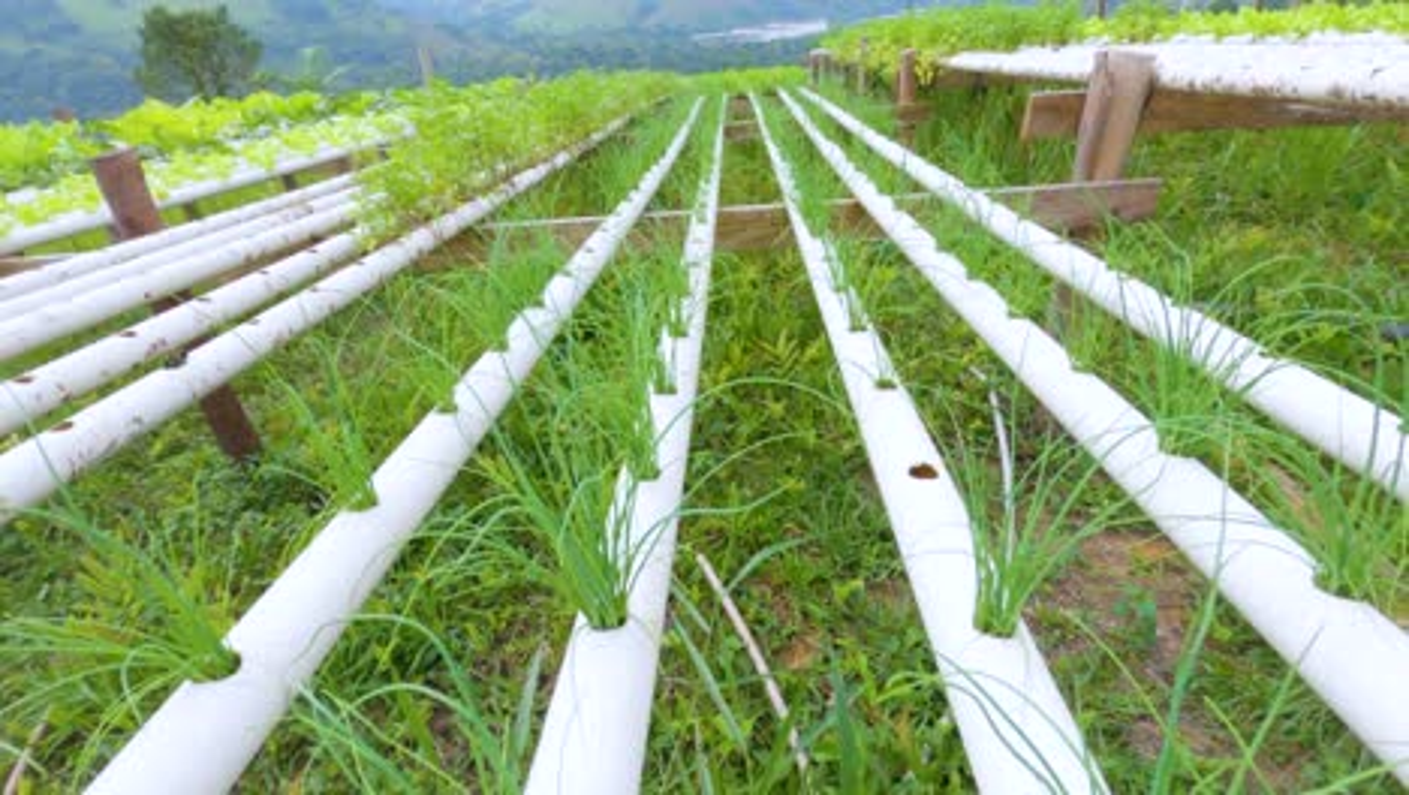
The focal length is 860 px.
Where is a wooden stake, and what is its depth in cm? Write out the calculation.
Location: (149, 221)
Edges: (109, 155), (245, 456)
Apparent span = √((245 - 109)² + (456 - 155)²) = 330 px
Physical span ≈ 78.9 cm
Distance = focal length × physical span / apparent span = 860 × 78.9 / 330 = 205.6 cm
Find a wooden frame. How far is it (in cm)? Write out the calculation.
Location: (856, 218)
Edges: (483, 236), (1157, 200)
Apparent span = √((1157 - 483)² + (236 - 200)²) = 675 px
Physical span ≈ 159.7 cm
Distance = focal length × physical span / apparent span = 860 × 159.7 / 675 = 203.5 cm
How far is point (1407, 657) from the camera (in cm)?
77.2
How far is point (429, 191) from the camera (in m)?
1.996
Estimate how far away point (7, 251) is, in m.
2.256
